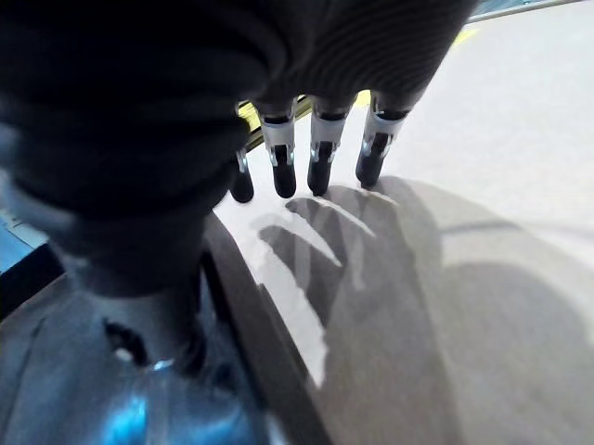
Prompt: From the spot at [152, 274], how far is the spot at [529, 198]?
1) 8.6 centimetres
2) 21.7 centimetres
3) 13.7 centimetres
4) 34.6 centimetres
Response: 3

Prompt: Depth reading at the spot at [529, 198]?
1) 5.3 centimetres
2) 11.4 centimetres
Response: 2

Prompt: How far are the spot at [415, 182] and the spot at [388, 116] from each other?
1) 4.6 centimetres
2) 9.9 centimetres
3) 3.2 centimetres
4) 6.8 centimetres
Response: 1

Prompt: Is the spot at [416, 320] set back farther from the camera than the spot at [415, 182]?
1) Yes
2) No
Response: 2

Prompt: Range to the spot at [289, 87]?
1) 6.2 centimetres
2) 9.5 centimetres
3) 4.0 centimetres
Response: 2

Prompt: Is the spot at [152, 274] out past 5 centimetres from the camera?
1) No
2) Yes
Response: 2

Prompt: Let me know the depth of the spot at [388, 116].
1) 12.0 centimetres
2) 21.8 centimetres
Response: 1

